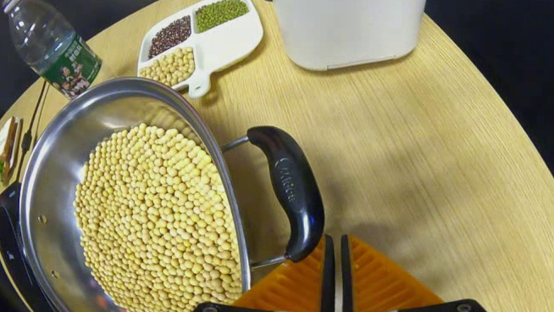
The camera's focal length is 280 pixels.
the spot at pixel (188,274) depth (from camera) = 17.9 cm.
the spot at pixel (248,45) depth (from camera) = 25.6 cm.
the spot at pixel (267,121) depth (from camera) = 22.3 cm.
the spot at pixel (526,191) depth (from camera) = 14.6 cm.
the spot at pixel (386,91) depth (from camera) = 21.1 cm.
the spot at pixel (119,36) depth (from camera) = 36.8 cm.
